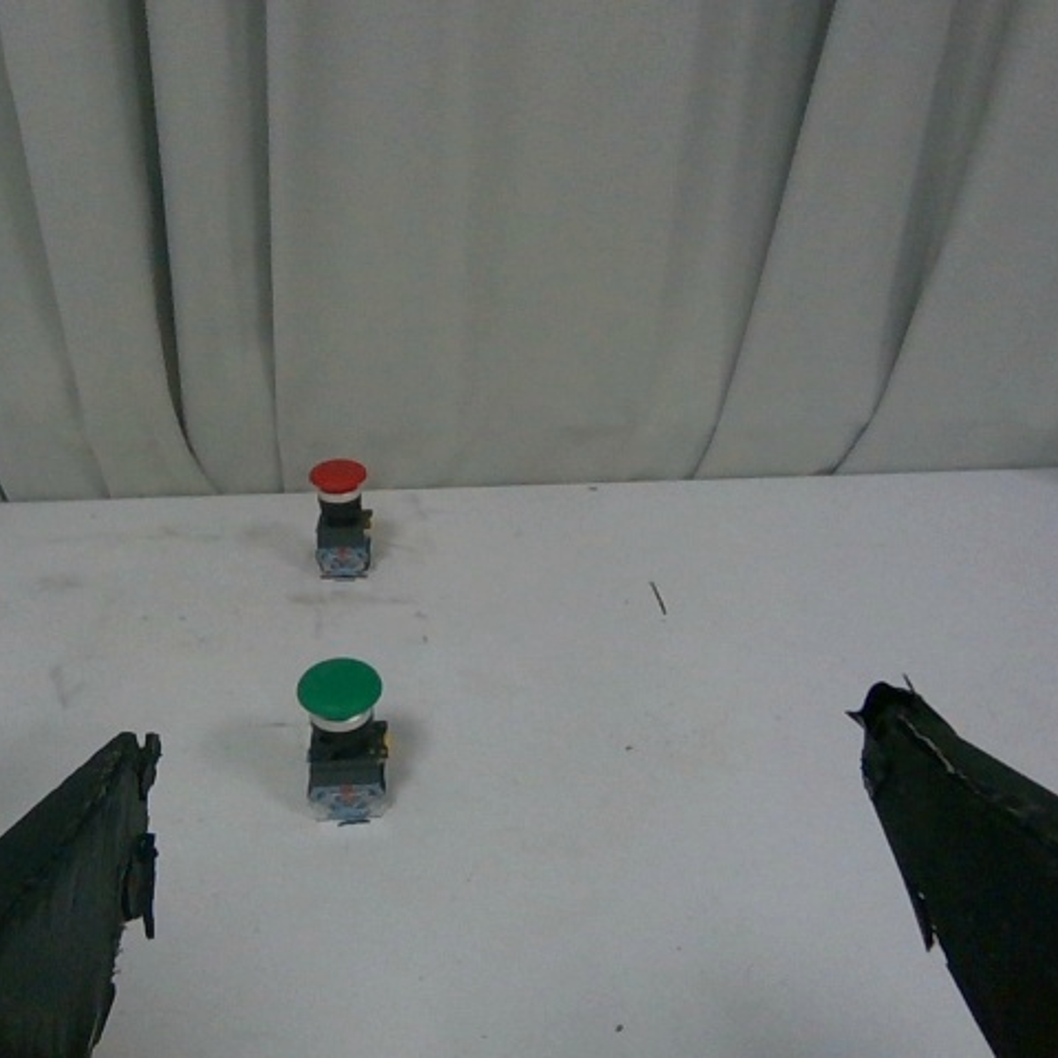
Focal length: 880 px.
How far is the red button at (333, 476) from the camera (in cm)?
57.6
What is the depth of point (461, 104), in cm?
53.0
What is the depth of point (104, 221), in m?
0.56
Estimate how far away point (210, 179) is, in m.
0.55
